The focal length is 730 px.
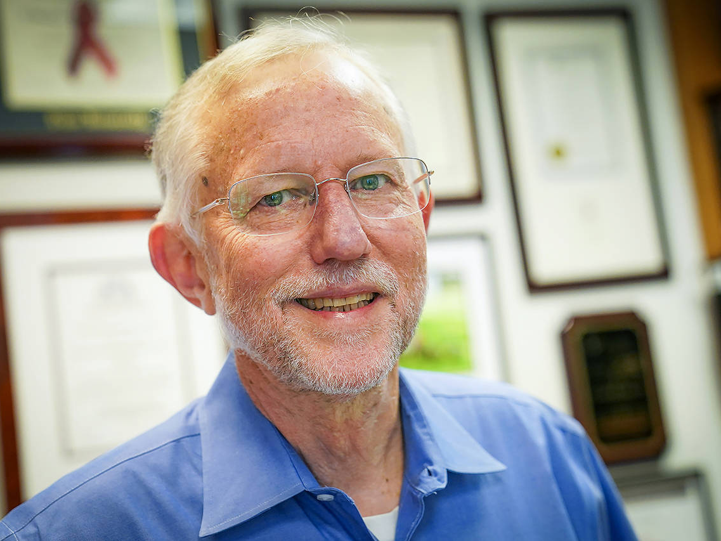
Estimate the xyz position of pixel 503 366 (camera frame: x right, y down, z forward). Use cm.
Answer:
(39, 26, 200)

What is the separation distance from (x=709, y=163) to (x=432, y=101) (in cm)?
88

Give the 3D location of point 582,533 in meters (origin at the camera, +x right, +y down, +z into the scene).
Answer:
(0.34, 0.40, 1.11)

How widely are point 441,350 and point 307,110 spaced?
3.66 feet

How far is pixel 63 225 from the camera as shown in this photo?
1.71m

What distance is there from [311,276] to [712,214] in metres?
1.68

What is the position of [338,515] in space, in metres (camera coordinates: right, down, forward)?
(-0.03, 0.31, 0.94)

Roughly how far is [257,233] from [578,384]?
135 cm

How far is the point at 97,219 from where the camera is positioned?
5.68ft

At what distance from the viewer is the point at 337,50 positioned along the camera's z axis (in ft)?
3.47

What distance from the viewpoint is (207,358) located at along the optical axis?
1.77 m

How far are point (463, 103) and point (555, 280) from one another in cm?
56

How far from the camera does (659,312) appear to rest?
215 cm

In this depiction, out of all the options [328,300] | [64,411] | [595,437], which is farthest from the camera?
[595,437]

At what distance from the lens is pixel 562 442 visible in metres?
1.17

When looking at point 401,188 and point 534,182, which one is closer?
point 401,188

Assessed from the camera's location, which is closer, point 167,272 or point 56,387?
point 167,272

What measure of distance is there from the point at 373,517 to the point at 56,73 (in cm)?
131

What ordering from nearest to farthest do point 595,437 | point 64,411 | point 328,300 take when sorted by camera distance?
point 328,300
point 64,411
point 595,437

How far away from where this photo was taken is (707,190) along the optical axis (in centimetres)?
219

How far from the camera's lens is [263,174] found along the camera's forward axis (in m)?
0.95

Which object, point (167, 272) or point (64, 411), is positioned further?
point (64, 411)

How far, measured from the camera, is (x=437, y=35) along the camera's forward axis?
6.74 feet
